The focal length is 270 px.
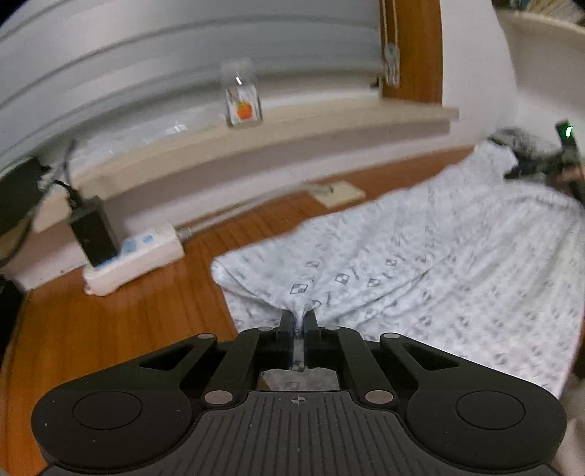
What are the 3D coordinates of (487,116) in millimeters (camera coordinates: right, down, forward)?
(567, -411, 598)

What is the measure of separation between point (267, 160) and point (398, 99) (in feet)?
1.091

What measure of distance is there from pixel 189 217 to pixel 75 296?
19.7 centimetres

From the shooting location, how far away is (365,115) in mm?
375

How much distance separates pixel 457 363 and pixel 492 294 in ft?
0.616

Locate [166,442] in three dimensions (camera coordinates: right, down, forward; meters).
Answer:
(-0.027, 0.039, 0.042)

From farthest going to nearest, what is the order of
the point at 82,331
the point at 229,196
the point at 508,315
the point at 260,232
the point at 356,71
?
1. the point at 356,71
2. the point at 229,196
3. the point at 260,232
4. the point at 82,331
5. the point at 508,315

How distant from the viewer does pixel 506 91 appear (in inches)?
23.46

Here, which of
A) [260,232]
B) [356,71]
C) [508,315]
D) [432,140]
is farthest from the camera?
[432,140]

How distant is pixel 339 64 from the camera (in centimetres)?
41.2

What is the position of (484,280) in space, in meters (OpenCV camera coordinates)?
(0.180, 0.026, 0.221)

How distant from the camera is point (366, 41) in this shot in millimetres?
406

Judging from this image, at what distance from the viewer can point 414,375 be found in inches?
2.66

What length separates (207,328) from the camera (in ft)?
0.721

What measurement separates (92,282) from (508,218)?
1.744ft

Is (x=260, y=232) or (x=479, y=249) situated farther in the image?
(x=260, y=232)

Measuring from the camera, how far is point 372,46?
1.374 ft

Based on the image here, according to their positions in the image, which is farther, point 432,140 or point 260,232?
point 432,140

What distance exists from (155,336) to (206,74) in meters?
0.355

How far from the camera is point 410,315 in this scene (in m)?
0.204

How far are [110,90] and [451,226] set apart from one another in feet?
1.595

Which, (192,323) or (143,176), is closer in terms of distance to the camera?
(192,323)

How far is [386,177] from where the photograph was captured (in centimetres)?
43.7
